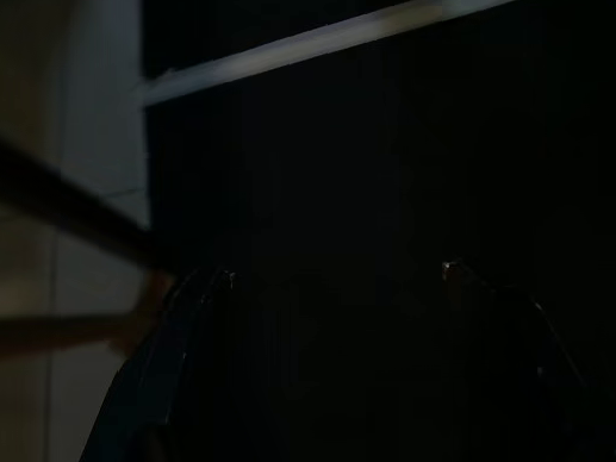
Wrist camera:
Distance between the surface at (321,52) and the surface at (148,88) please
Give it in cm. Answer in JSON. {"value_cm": 34.8}
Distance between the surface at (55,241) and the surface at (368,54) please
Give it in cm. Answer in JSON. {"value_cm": 67.5}
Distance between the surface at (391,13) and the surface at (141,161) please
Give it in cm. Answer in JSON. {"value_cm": 53.9}
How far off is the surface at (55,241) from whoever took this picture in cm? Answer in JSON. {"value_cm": 89.4}
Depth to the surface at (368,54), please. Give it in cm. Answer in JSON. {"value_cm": 87.1}
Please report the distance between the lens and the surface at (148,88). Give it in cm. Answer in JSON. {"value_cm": 94.3}
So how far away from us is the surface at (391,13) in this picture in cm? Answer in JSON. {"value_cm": 88.5}
